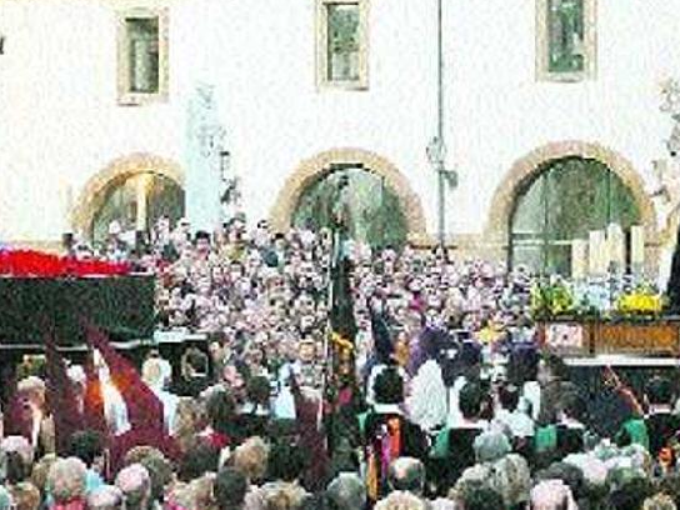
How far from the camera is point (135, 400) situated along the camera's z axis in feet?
38.2

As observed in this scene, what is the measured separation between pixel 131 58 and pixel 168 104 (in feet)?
4.16

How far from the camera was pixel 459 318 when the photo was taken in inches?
964

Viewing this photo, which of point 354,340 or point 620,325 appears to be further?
point 620,325

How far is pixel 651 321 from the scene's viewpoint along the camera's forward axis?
2045cm

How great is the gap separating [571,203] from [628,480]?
93.3 feet

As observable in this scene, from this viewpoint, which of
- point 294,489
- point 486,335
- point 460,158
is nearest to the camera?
point 294,489

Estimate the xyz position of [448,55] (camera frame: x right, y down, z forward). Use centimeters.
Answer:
(176, -325, 3760)

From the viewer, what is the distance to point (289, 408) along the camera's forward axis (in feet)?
48.2

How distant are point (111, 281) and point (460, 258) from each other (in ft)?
60.4

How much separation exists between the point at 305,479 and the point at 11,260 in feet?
29.2

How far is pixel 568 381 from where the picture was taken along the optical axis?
14.4 metres

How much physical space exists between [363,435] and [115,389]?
1.65m

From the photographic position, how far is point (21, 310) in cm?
1880

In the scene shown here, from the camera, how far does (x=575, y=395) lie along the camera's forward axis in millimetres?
13285

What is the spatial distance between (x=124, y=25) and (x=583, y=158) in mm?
8773

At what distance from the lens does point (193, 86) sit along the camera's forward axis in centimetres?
3920

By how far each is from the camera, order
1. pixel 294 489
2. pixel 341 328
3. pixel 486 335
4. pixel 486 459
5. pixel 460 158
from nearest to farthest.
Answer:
pixel 294 489, pixel 486 459, pixel 341 328, pixel 486 335, pixel 460 158

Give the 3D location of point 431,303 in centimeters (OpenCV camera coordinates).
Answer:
(104, 55, 2623)

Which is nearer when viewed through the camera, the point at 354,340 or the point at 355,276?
the point at 354,340

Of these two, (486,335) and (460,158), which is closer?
(486,335)

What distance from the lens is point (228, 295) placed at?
27.4 meters

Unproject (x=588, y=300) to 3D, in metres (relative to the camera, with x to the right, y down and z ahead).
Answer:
(2.38, 0.44, 22.18)
